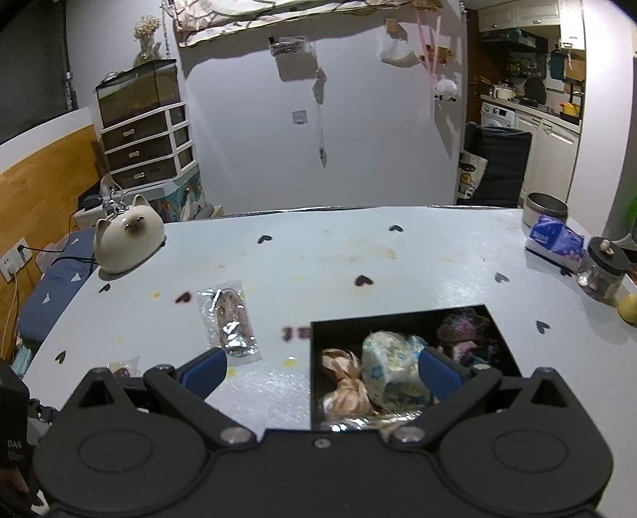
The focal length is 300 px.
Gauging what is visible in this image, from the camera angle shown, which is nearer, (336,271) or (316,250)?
(336,271)

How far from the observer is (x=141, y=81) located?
2.491 feet

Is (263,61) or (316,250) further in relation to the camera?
(263,61)

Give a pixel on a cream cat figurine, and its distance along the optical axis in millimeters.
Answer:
[127,243], 504 millimeters

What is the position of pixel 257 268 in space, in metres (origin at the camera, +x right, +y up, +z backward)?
(-0.116, 0.014, -0.499)

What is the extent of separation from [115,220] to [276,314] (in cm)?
40.9

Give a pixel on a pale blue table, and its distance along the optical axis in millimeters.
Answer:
(438, 255), 491 millimeters

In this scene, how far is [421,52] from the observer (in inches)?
33.07

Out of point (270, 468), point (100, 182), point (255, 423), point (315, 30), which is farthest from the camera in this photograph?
point (100, 182)

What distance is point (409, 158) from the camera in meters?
1.14

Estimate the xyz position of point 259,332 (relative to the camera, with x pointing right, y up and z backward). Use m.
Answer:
(-0.088, -0.074, -0.386)

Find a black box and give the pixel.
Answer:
[319, 379]

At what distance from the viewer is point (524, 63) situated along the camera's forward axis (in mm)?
1911

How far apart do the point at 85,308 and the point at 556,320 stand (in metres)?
0.83

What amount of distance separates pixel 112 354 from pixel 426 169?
49.02 inches

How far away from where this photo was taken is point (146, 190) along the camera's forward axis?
3.066 ft

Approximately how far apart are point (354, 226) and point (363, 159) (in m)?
0.69

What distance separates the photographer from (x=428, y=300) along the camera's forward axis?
41.0 centimetres

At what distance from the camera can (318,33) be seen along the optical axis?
0.82 meters

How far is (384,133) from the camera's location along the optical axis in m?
1.07
